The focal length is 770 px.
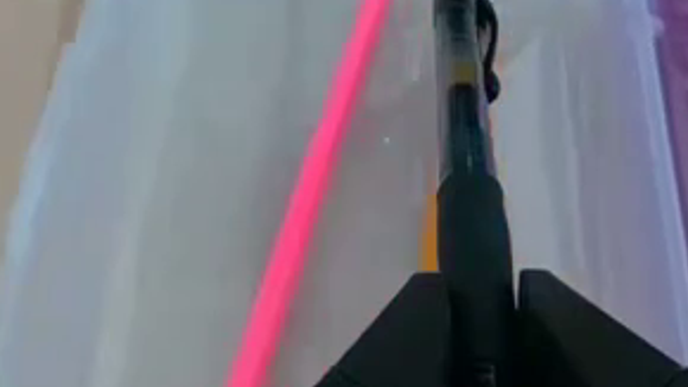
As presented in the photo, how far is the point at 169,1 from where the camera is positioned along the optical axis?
8.63 inches

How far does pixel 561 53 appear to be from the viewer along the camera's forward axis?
0.21 metres

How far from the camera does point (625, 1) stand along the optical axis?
0.18 metres

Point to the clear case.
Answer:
(93, 96)

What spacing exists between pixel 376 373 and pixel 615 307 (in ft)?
0.40

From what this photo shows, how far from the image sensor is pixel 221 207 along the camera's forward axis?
0.640 ft

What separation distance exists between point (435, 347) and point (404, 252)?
0.11 metres

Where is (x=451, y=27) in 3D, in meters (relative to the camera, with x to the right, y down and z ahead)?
(0.021, -0.032, 0.144)

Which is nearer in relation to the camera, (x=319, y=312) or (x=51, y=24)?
(x=319, y=312)

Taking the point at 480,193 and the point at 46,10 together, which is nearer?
the point at 480,193

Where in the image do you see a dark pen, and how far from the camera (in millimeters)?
(463,191), 114 millimeters

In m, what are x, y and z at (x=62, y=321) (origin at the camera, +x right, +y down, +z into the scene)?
(-0.059, 0.027, 0.168)

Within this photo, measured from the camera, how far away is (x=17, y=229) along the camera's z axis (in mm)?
156

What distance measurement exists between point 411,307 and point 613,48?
0.12 m

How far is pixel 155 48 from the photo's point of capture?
0.699 feet

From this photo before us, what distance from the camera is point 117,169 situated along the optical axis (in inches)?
7.64

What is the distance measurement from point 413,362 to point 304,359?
10.4cm

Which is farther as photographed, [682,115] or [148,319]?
[682,115]

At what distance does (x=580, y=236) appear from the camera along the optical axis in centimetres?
18.7
